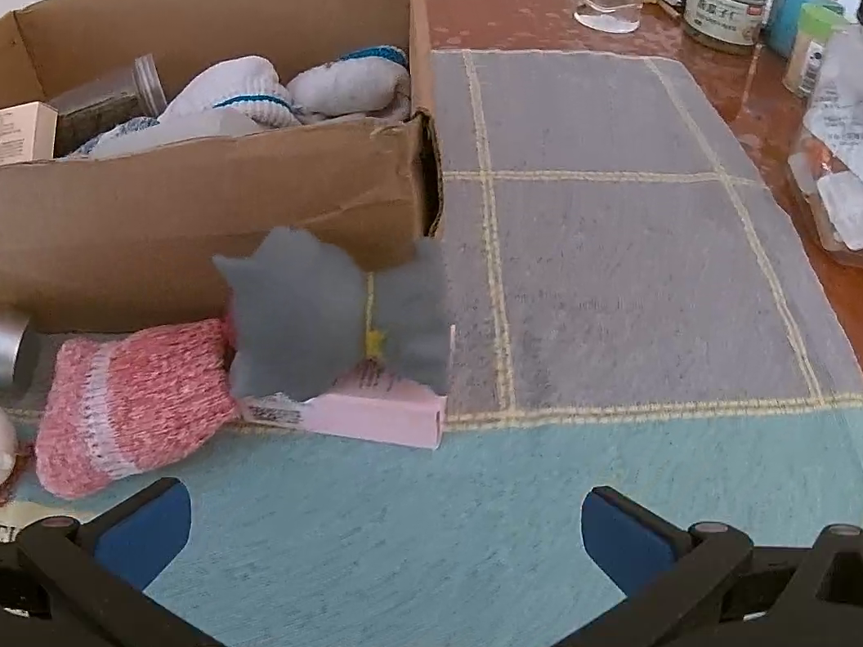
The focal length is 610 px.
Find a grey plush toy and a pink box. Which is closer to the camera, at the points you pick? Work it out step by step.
Grey plush toy: pixel (310, 315), depth ≈ 17.6 cm
Pink box: pixel (369, 404), depth ≈ 20.6 cm
Compare the depths: 17.6 < 20.6
Closer: grey plush toy
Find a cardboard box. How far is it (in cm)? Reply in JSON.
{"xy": [92, 245], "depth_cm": 21.1}
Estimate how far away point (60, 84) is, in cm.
36.9
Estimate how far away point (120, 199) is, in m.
0.192
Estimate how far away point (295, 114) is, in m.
0.337
